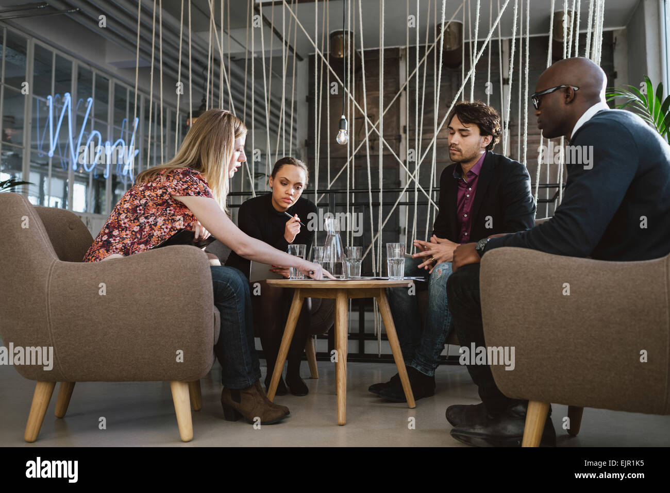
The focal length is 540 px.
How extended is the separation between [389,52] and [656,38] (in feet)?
8.72

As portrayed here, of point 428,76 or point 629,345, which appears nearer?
point 629,345

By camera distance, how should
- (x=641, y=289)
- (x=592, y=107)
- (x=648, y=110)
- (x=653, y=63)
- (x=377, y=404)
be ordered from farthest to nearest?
1. (x=653, y=63)
2. (x=648, y=110)
3. (x=377, y=404)
4. (x=592, y=107)
5. (x=641, y=289)

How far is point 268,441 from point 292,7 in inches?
177

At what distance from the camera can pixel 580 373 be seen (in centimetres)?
118

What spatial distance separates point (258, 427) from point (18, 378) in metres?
1.48

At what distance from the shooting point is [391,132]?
20.3ft

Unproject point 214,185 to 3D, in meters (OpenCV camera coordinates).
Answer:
(-0.41, -0.21, 1.84)

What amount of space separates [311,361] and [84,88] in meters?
5.18

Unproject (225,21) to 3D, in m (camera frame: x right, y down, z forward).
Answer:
(-1.13, -2.33, 5.58)

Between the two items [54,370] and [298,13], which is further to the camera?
[298,13]

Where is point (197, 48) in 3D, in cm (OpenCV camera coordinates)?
(-134, -192, 524)

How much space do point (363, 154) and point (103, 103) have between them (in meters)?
3.25

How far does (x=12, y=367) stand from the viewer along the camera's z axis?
2.79 meters

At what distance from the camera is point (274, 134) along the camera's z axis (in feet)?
31.1

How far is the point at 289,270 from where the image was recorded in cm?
203

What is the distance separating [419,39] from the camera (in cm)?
623

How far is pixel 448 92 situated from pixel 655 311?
528 centimetres

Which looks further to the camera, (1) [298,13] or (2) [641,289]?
(1) [298,13]

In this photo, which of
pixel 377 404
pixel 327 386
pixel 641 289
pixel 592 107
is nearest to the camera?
pixel 641 289

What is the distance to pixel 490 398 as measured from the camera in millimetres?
1489

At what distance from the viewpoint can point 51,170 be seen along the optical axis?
18.8 feet

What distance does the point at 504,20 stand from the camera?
17.7 feet
